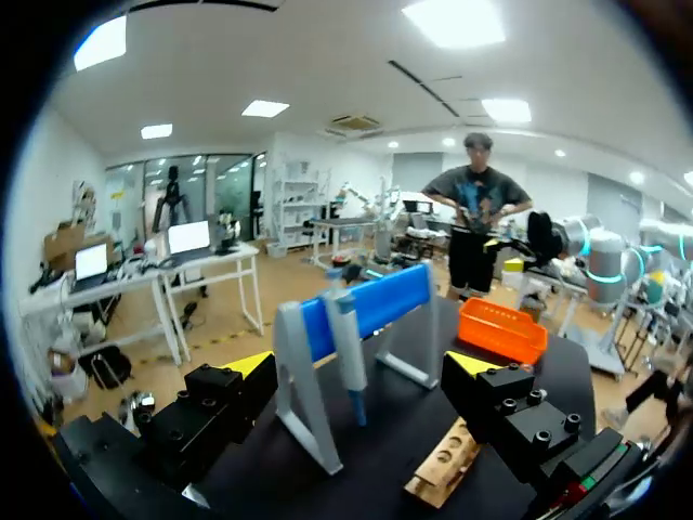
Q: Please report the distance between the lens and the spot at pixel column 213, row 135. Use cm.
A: Approx. 359.5 cm.
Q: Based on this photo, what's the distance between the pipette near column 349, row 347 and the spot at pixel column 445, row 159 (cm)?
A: Approx. 601.8 cm.
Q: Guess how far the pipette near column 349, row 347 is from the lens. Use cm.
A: Approx. 24.1 cm.
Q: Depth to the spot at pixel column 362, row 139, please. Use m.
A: Approx. 4.396 m.
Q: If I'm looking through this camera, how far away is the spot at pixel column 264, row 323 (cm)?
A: Approx. 202.8 cm.
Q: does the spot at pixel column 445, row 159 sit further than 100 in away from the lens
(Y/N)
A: Y.
